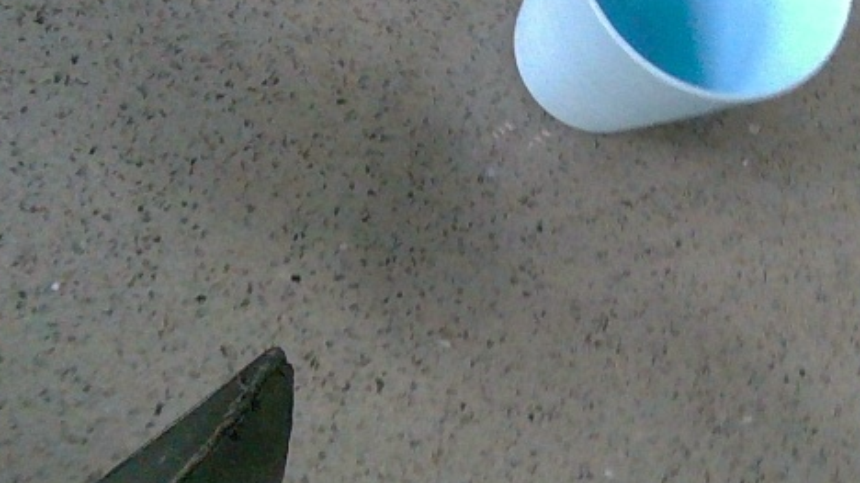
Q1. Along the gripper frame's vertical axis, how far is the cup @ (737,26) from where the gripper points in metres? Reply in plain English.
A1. To line the gripper up with the cup @ (737,26) in its own frame, it must move 0.008 metres up.

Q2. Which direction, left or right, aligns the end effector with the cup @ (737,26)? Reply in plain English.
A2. The lateral correction needed for the cup @ (737,26) is to the right.

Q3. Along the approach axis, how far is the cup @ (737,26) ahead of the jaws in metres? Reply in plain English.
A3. Counting only the direction the gripper points, the cup @ (737,26) is ahead of the jaw tips by 0.131 metres.

